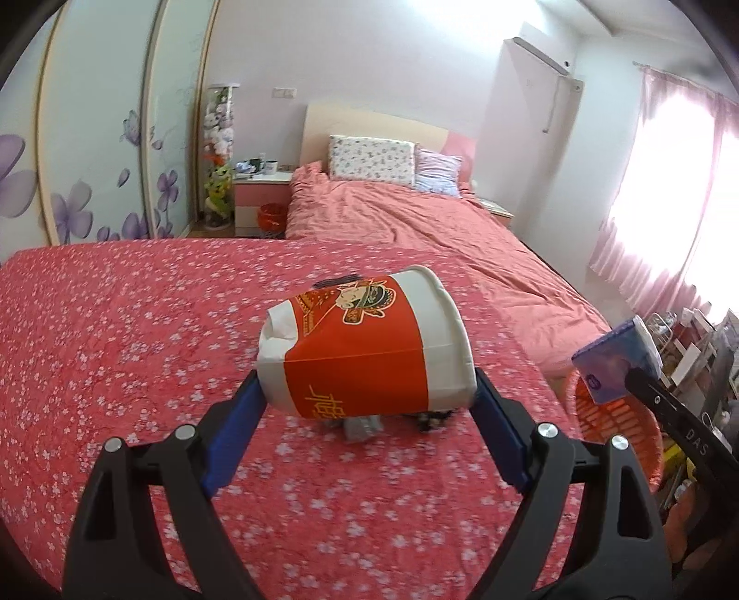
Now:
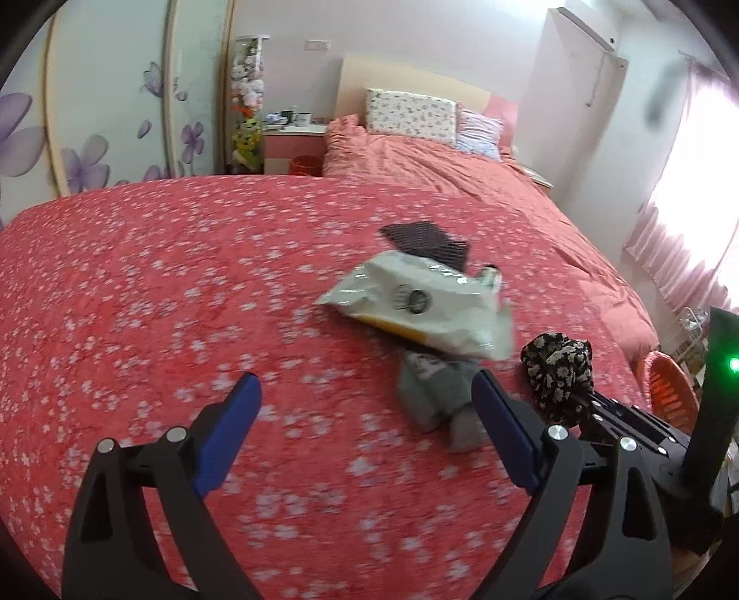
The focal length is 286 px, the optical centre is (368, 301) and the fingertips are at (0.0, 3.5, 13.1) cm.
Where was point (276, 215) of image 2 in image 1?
[235, 276]
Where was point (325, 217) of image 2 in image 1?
[272, 276]
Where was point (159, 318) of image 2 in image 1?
[152, 354]
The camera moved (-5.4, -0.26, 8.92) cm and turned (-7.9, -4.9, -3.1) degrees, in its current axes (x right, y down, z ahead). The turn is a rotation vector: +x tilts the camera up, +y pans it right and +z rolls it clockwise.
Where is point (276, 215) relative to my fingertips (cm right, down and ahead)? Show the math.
In image 1: (235, 276)
Lens distortion: too large to triangulate
Depth by eye ≈ 30.3 cm
Right of the camera ≈ -10.5 cm
Down from the camera ≈ -9.8 cm
Offset = (right, down, depth) − fingertips = (-10.5, -9.8, 30.3) − (0.0, 3.5, 13.1) = (-10.5, -13.3, 17.2) cm
Would closing now pinch that exact spot? no
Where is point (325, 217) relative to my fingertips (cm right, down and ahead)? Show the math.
In image 1: (272, 276)
Lens distortion: too large to triangulate
Depth by eye ≈ 31.6 cm
Right of the camera ≈ -4.9 cm
Down from the camera ≈ -9.7 cm
Offset = (right, down, depth) − fingertips = (-4.9, -9.7, 31.6) − (0.0, 3.5, 13.1) = (-4.9, -13.2, 18.5) cm
Would closing now pinch that exact spot? no
